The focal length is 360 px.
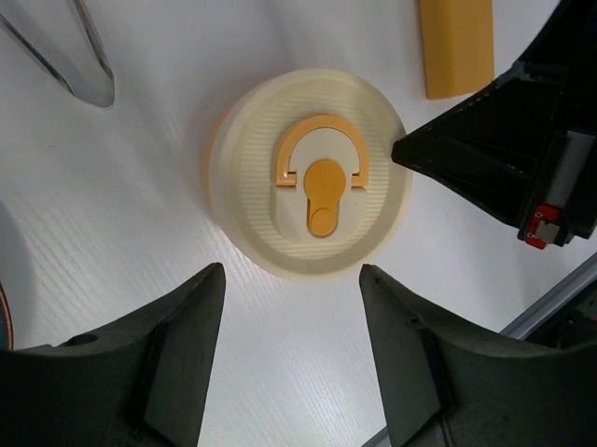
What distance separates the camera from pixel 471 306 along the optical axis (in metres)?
0.374

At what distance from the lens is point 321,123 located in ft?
0.606

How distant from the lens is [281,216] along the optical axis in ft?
0.626

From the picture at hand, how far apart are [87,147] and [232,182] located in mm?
92

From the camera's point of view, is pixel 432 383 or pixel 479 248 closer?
pixel 432 383

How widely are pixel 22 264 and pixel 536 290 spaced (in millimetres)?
486

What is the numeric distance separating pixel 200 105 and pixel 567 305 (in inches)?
18.78

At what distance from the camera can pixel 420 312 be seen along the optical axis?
94mm

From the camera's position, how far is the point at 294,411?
0.306 metres

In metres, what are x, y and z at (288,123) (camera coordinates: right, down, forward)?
(-0.006, -0.052, 0.183)

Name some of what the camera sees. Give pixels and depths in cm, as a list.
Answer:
- dark wedge (466,158): 17.6 cm

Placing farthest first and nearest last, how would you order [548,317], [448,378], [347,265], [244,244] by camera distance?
[548,317] > [347,265] > [244,244] > [448,378]

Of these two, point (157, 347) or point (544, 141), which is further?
point (544, 141)

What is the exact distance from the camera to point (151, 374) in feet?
0.250

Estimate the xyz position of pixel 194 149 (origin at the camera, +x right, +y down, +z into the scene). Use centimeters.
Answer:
(-6.6, -4.8, 22.7)

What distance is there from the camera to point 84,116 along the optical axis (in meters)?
0.199

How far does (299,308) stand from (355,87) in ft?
0.557

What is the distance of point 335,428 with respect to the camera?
331 millimetres
